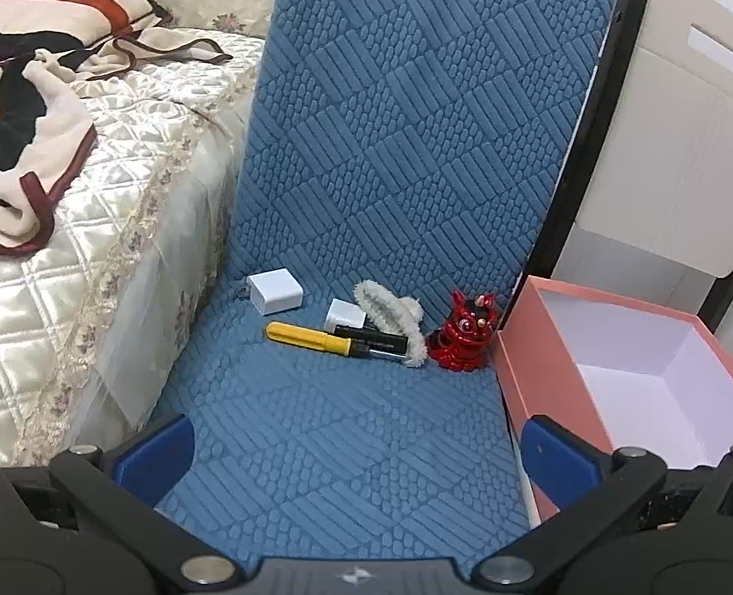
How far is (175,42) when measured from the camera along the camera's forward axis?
0.813 meters

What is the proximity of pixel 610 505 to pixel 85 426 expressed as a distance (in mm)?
316

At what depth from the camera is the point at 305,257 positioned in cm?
63.9

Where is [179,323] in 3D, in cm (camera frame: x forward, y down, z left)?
(49.4, 2.7, 19.3)

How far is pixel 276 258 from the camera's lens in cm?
64.2

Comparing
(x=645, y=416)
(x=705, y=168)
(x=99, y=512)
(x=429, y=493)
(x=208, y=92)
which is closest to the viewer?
(x=99, y=512)

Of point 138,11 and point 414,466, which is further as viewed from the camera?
point 138,11

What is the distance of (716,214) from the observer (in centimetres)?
56.9

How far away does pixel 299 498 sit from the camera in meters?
0.417

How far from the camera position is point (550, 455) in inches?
4.68

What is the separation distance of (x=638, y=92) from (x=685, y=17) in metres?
0.123

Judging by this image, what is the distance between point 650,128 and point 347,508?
1.785 feet

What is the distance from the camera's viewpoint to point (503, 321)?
0.678 metres

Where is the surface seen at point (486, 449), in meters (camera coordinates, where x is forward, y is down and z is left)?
(0.520, 0.165, -0.131)

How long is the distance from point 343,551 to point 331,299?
0.345 m

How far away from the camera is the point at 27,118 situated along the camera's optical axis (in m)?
0.484

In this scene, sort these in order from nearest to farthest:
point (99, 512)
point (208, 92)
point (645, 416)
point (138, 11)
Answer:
1. point (99, 512)
2. point (645, 416)
3. point (208, 92)
4. point (138, 11)

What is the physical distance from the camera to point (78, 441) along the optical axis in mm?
277

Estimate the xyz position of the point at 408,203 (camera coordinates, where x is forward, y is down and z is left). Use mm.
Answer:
(592, -112, -50)

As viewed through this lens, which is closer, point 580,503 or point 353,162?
point 580,503

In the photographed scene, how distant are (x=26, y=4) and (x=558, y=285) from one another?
1.193 meters

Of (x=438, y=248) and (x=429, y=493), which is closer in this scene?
(x=429, y=493)

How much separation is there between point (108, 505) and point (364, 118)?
52.4cm
